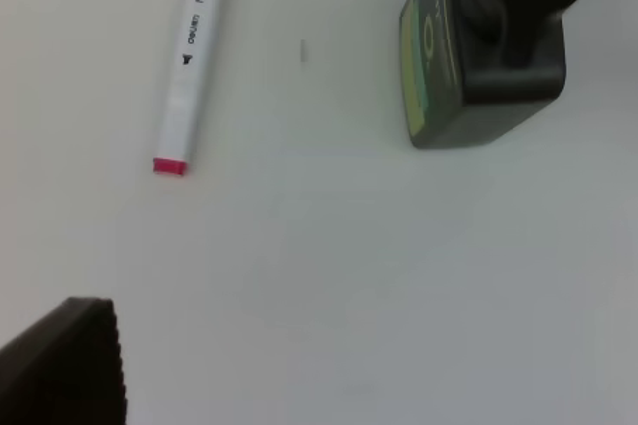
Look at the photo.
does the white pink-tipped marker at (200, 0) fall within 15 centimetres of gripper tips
Nope

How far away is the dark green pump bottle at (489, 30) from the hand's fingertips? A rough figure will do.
Around 14 centimetres

